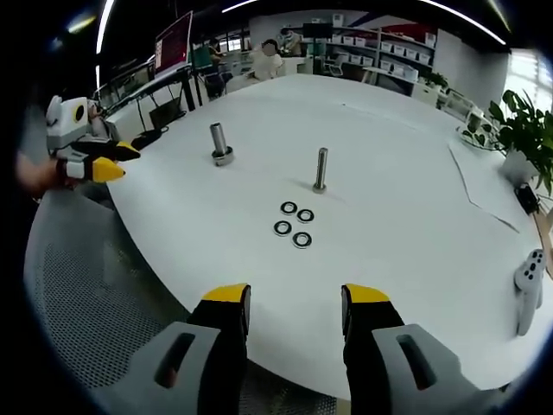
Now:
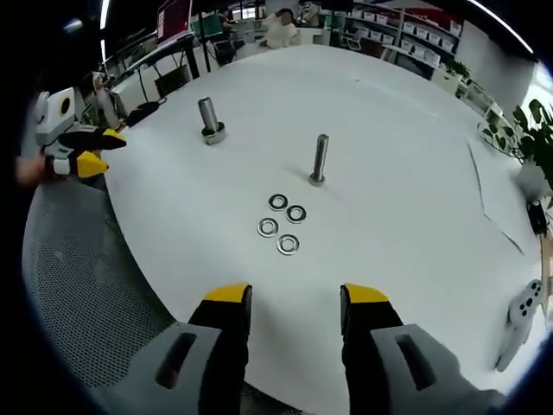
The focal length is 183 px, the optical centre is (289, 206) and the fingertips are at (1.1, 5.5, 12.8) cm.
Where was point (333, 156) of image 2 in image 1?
[332, 169]
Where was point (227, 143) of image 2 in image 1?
[235, 164]
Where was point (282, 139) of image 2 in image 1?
[285, 158]
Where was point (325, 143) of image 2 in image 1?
[325, 155]
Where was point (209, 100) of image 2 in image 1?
[220, 125]
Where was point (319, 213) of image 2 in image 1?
[326, 215]
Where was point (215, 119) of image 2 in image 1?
[224, 143]
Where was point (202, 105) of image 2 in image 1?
[214, 129]
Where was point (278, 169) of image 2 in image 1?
[283, 180]
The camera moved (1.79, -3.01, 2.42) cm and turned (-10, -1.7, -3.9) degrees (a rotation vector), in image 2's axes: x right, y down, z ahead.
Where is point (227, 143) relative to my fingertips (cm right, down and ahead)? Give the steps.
Match in image 1: (235, 164)
Lens distortion: too large to triangulate
Estimated depth ~ 23.9 cm
Right of the camera ~ -8.8 cm
Down from the camera ~ -8.9 cm
From the fingertips = (right, down, depth) - fingertips = (-8.8, -8.9, 23.9) - (1.1, 5.5, 12.8) = (-9.9, -14.4, 11.1) cm
Between the fingers? no
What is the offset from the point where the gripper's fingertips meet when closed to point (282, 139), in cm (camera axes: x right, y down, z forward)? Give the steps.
Match in image 1: (285, 158)
Lens distortion: too large to triangulate
Estimated depth ~ 23.9 cm
Right of the camera ~ -0.9 cm
Down from the camera ~ -9.2 cm
From the fingertips = (right, down, depth) - fingertips = (-0.9, -9.2, 23.9) - (1.1, 5.5, 12.8) = (-2.0, -14.7, 11.1) cm
Between the fingers? no
